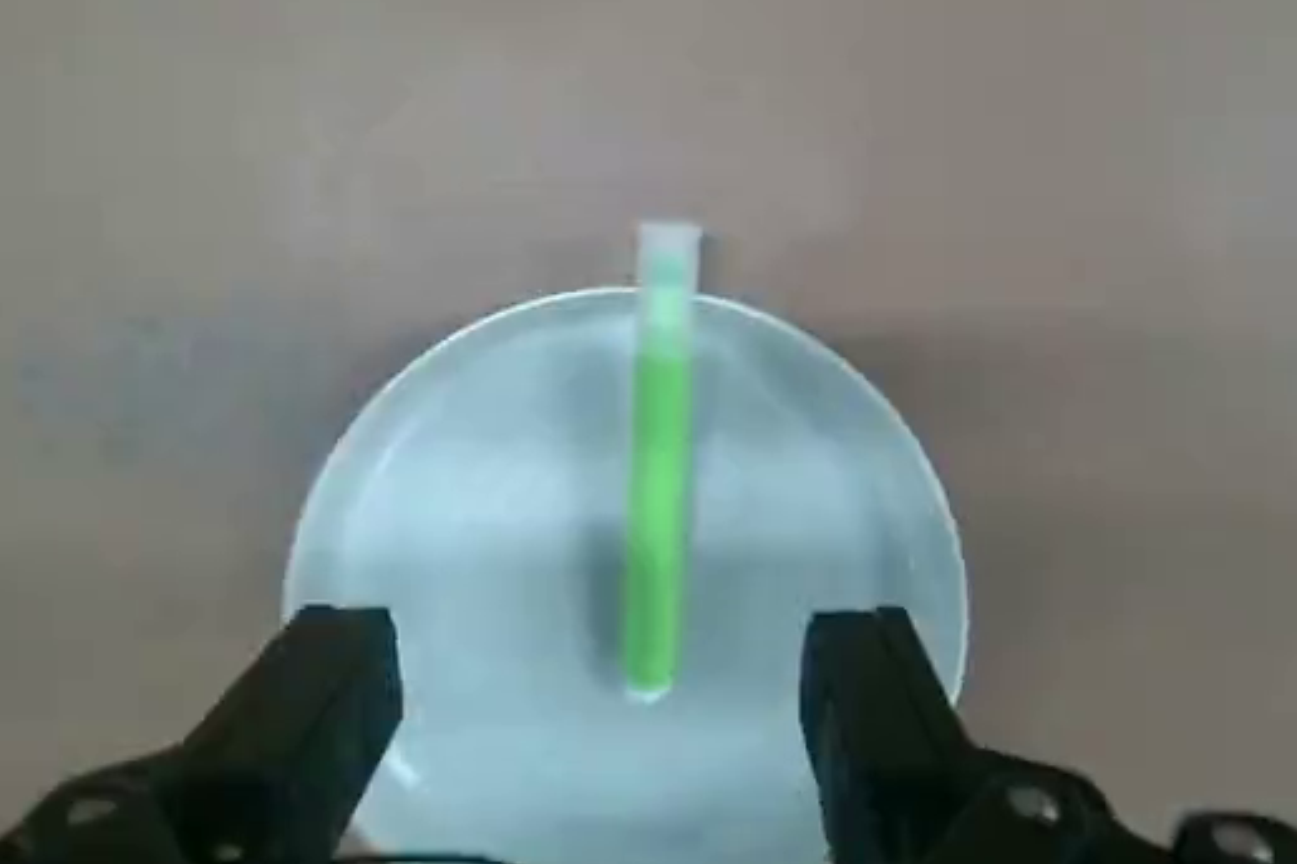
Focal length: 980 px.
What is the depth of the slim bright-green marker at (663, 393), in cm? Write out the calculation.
True span ~ 13.7 cm
Edges: (649, 701), (671, 223)
Span in the image = sqrt((671 - 649)**2 + (701 - 223)**2) = 479 px
Distance = focal length * true span / span in the image = 980 * 13.7 / 479 = 28.0 cm
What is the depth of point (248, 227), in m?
0.28
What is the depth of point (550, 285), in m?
0.28
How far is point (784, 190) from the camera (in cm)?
28.1
